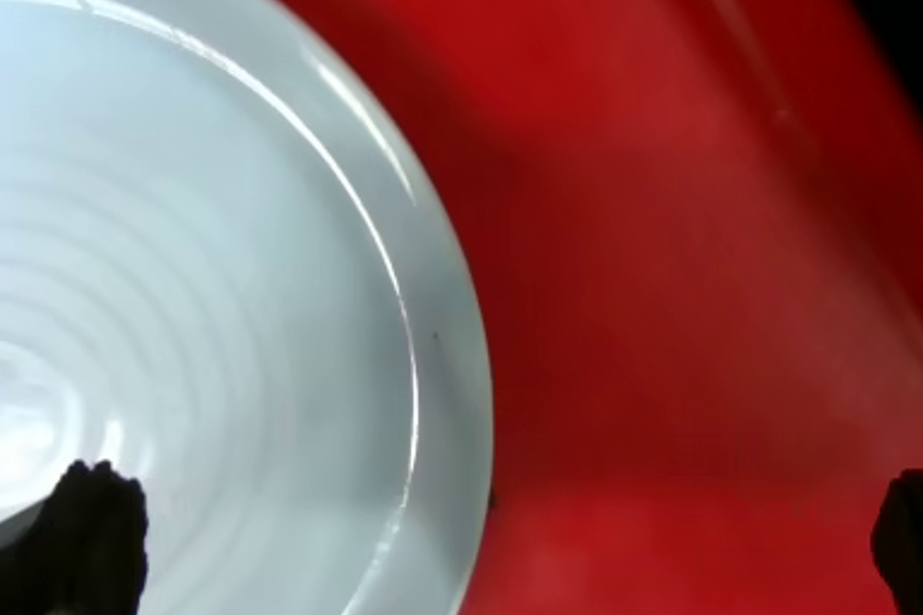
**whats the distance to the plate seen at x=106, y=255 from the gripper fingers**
94 millimeters

